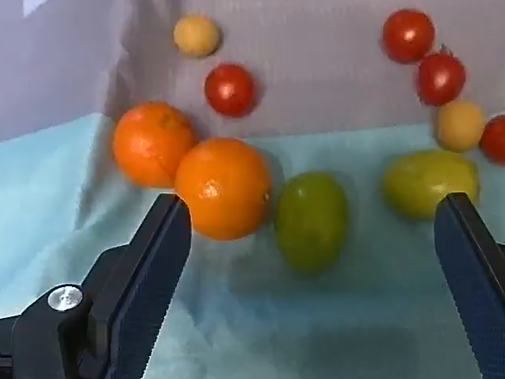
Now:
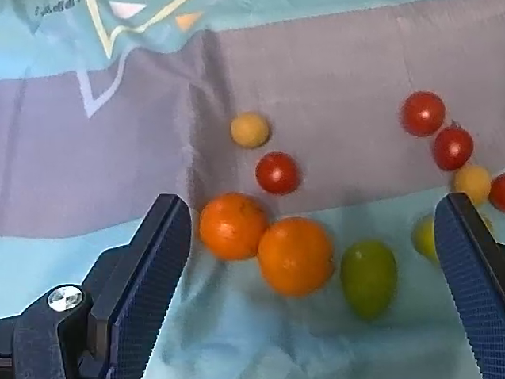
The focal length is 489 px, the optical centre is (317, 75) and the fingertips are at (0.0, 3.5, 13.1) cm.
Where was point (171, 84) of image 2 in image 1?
out of view
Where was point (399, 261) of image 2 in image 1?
[351, 204]
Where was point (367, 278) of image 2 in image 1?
[307, 223]
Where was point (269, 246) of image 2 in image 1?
[190, 170]
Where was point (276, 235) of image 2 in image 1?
[199, 156]
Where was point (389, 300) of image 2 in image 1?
[335, 254]
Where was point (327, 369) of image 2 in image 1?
[240, 341]
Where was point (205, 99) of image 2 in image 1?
out of view
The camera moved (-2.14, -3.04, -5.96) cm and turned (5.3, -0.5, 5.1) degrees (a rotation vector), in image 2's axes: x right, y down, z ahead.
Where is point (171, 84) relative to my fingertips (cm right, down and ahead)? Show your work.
In image 1: out of view, so can't triangulate
Estimated depth ~ 35.6 cm
Right of the camera ~ -11.0 cm
Down from the camera ~ 0.7 cm
Offset = (right, down, depth) - fingertips = (-11.0, 0.7, 35.6) - (0.0, 3.5, 13.1) = (-11.0, -2.8, 22.5) cm
Would the fingertips close on that exact spot? no
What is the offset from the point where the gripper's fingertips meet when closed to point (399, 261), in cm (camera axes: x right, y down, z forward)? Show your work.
In image 1: (351, 204)
Lens distortion: too large to triangulate
Estimated depth ~ 28.0 cm
Right of the camera ~ 5.0 cm
Down from the camera ~ 11.3 cm
Offset = (right, down, depth) - fingertips = (5.0, 11.3, 28.0) - (0.0, 3.5, 13.1) = (5.0, 7.8, 14.9) cm
Would the fingertips close on that exact spot? no
